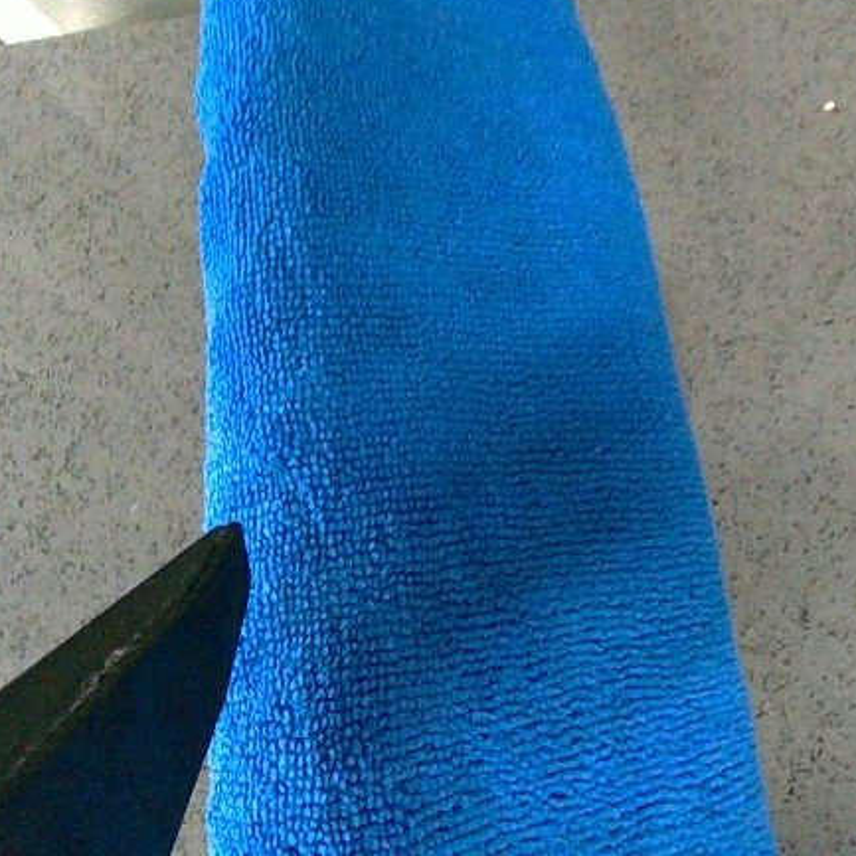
<question>How far in front of the end effector tip, along its axis, is the bright blue towel at pixel (487, 663) in metres? Roughly is fine.</question>
<answer>0.02</answer>
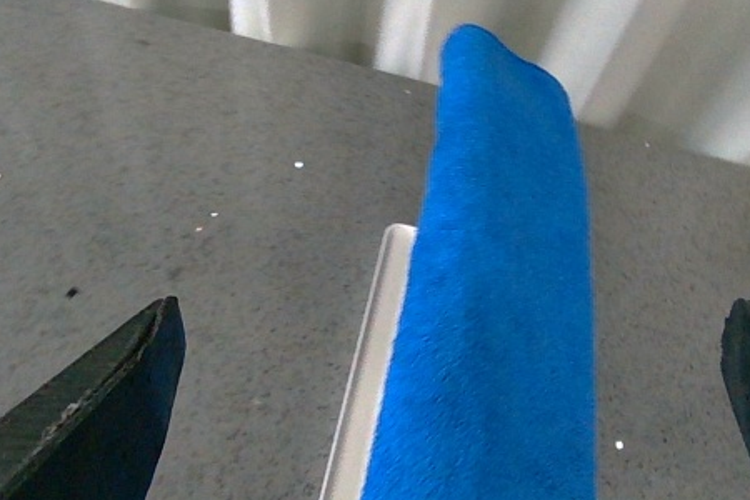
<question>How far in front of the end effector tip, along its axis, is the bright blue towel at pixel (479, 489) in metres? Roughly is fine.</question>
<answer>0.08</answer>
